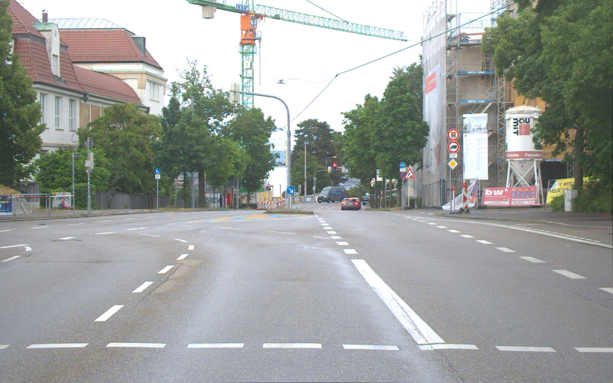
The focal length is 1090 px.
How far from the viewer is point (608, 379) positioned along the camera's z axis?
8455mm

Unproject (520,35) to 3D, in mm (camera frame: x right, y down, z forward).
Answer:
(10368, -7268, 52550)

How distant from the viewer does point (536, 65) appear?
46634 mm

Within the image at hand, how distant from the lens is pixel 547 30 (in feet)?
152

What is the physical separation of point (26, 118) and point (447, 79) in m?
31.8

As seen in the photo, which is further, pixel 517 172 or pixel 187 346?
pixel 517 172

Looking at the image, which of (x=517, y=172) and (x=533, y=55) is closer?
(x=533, y=55)

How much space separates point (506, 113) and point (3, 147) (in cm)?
3324

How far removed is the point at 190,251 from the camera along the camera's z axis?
2251 cm

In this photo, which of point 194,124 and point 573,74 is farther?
point 194,124

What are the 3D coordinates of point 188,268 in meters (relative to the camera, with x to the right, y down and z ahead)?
(-1.94, 1.35, 18.39)

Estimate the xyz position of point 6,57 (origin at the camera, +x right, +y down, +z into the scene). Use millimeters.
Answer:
(-16055, -6950, 58861)

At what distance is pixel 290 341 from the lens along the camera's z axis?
1019cm

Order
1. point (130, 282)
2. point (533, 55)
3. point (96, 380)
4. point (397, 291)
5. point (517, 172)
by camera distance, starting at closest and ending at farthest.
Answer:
point (96, 380) < point (397, 291) < point (130, 282) < point (533, 55) < point (517, 172)

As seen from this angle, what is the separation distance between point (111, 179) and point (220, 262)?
162ft

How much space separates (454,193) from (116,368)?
6786 centimetres

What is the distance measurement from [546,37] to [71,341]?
134 feet

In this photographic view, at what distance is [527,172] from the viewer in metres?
71.1

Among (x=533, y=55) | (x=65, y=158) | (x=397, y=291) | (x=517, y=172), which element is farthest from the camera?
(x=517, y=172)

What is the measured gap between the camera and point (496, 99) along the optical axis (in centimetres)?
7518

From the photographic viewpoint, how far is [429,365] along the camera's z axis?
899cm

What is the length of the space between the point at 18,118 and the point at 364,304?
49232 millimetres

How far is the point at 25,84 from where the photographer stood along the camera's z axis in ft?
196
